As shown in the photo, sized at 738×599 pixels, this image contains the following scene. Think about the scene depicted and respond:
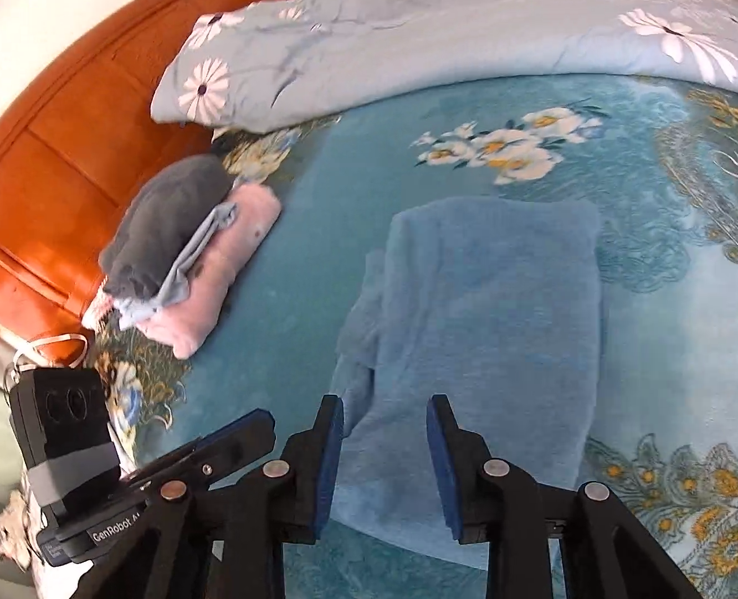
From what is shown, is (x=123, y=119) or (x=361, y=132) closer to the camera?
(x=361, y=132)

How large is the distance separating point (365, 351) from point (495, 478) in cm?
14.5

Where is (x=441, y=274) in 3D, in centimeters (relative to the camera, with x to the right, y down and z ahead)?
(4.4, -1.5, 20.2)

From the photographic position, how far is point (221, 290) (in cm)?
38.3

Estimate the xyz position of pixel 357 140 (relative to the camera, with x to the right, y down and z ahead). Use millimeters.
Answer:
(-20, -243, 478)

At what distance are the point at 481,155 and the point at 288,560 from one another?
0.438 meters

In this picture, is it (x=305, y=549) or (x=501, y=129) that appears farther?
(x=501, y=129)

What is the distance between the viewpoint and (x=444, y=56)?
1.383 ft

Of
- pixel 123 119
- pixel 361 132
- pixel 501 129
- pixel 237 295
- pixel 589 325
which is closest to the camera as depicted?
pixel 589 325

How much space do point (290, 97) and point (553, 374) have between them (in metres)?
0.681

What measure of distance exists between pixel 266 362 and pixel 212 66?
712 millimetres

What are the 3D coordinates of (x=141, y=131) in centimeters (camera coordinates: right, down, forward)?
(-61.2, -45.8, 67.7)

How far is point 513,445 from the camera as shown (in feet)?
0.489

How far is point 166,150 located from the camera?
760 millimetres

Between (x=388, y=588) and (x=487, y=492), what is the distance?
0.580 ft

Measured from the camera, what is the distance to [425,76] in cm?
45.1

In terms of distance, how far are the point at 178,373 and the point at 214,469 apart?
11.87 inches

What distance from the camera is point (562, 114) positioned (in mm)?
314

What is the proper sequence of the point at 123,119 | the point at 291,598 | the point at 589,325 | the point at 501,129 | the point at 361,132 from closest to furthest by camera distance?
the point at 589,325, the point at 291,598, the point at 501,129, the point at 361,132, the point at 123,119

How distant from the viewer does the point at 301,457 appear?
8.4 centimetres

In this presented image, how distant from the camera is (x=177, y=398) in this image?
363mm

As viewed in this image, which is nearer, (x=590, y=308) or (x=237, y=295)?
(x=590, y=308)

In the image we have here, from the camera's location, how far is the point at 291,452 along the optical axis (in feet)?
0.289
